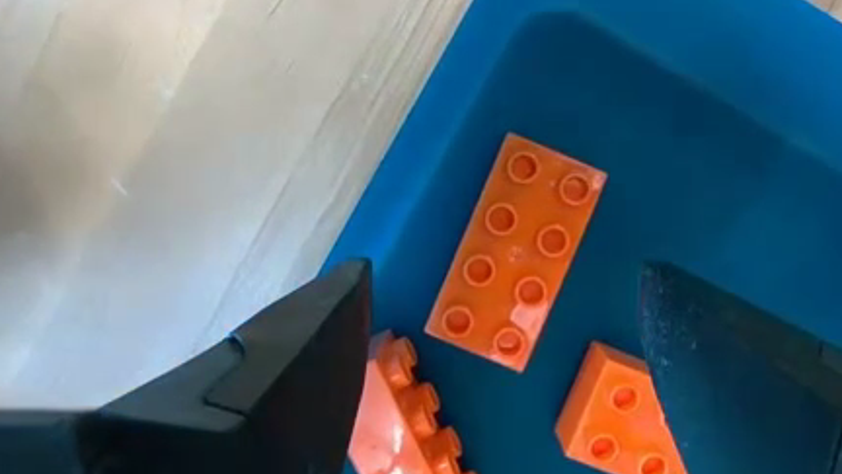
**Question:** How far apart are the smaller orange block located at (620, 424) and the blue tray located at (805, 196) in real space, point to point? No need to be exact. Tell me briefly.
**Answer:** Best guess: 94 millimetres.

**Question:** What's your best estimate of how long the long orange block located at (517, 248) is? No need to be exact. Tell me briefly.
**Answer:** My estimate is 64 millimetres.

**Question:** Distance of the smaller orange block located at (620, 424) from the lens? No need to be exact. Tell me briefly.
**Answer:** Depth: 185 millimetres.

